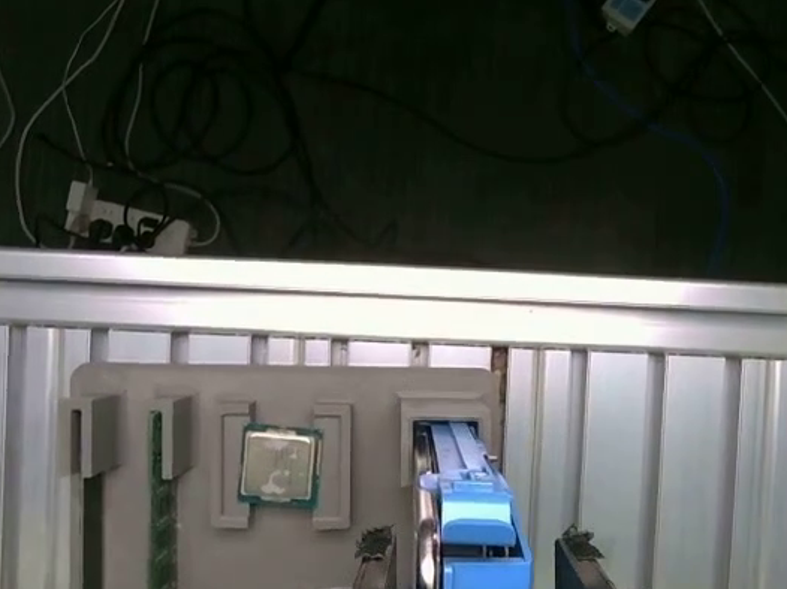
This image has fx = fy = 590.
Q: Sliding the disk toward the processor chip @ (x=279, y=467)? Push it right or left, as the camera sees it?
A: left
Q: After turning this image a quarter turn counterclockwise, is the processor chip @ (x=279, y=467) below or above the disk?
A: below
